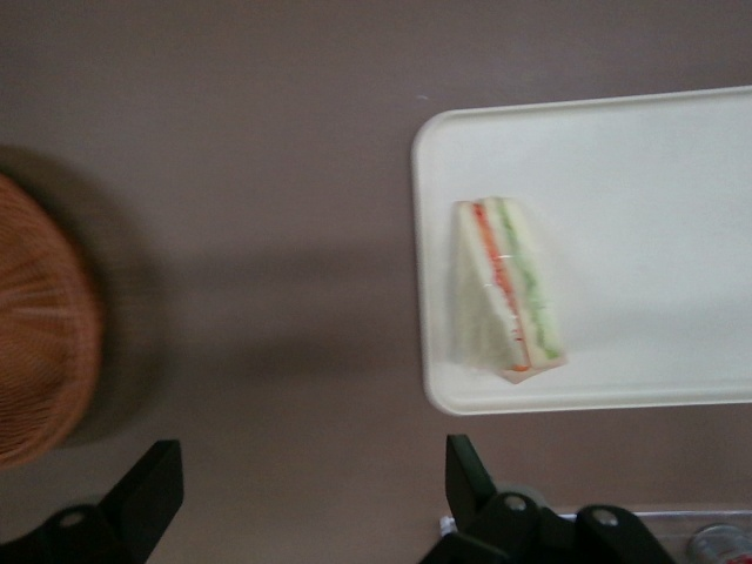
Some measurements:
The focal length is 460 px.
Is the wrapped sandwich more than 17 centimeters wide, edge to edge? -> No
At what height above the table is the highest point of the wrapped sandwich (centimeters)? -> 2.4 centimeters
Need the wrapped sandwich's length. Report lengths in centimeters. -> 16.7 centimeters
